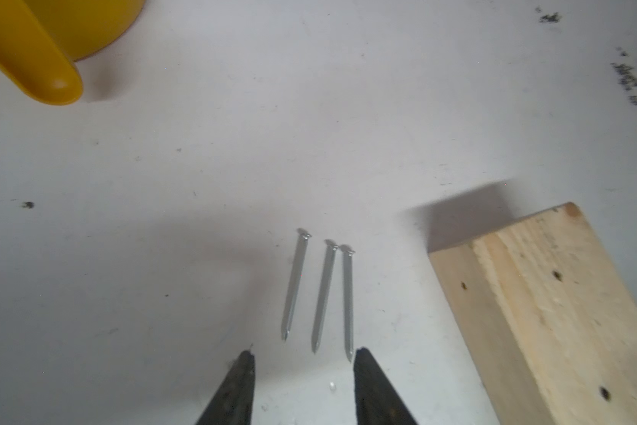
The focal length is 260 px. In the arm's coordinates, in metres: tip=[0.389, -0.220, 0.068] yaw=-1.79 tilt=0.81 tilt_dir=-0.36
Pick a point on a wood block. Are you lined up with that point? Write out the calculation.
Wood block: pixel (565, 349)
Spot straight below the gripper: (289, 342)
Gap right in the picture ≈ 0.131 m
Gap up in the picture ≈ -0.001 m
Picture right, in the arm's axes = (cos(yaw), sin(yaw)) = (cos(-1.79), sin(-1.79)) = (-0.217, -0.976)
Picture up, in the arm's axes = (-sin(yaw), cos(yaw)) = (0.976, -0.217)
Move = gap right × picture right + gap up × picture up = 0.131 × (-0.217, -0.976) + (-0.001) × (0.976, -0.217) = (-0.029, -0.128) m
Target = tip + move = (0.389, -0.220) + (-0.029, -0.128) = (0.360, -0.348) m
Length of the move = √((-0.029)² + (-0.128)²) = 0.131 m
Lined up (within 0.02 m)? 0.131 ≥ 0.02, so no
